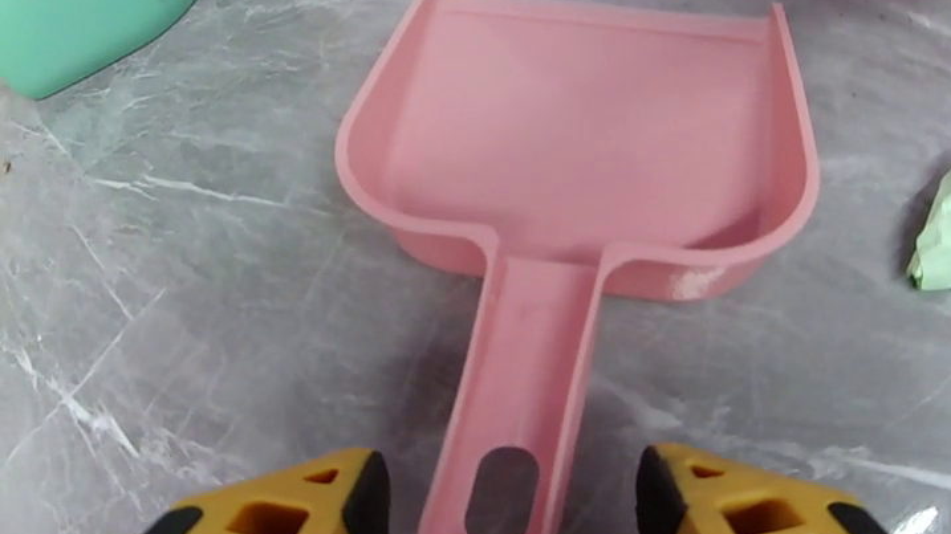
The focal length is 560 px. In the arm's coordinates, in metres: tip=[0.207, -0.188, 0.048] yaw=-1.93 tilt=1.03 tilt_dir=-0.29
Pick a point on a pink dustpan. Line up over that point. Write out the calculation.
Pink dustpan: at (569, 153)
Going straight down, the gripper lands at: (540, 473)
Error right in the image ≈ 0.010 m
Error up in the image ≈ 0.100 m
Image right, in the arm's axes = (cos(yaw), sin(yaw)) = (cos(-1.93), sin(-1.93)) = (-0.352, -0.936)
Image up, in the arm's axes = (-sin(yaw), cos(yaw)) = (0.936, -0.352)
Move = error right × image right + error up × image up = 0.010 × (-0.352, -0.936) + 0.100 × (0.936, -0.352) = (0.090, -0.045) m
Target = tip + move = (0.207, -0.188) + (0.090, -0.045) = (0.297, -0.233) m
Length of the move = √(0.090² + (-0.045)²) = 0.101 m
Lined up to begin with (within 0.02 m)? 0.101 ≥ 0.02, so no
